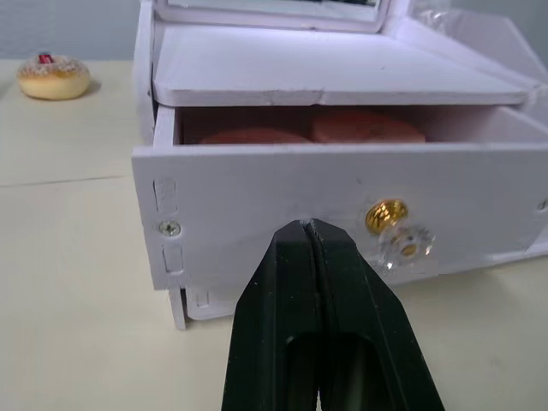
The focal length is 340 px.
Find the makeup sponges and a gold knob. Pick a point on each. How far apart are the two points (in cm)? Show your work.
Makeup sponges: at (367, 128), depth ≈ 15.9 cm
Gold knob: at (384, 217), depth ≈ 10.9 cm
Offset across the image ≈ 4.1 cm
Depth offset = 15.9 − 10.9 = 5.0 cm
Straight-line distance = √(offset across the image² + depth offset²) = √(4.1² + 5.0²) = 6.5 cm
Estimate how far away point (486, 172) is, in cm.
10.9
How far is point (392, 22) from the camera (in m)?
0.24
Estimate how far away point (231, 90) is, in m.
0.11
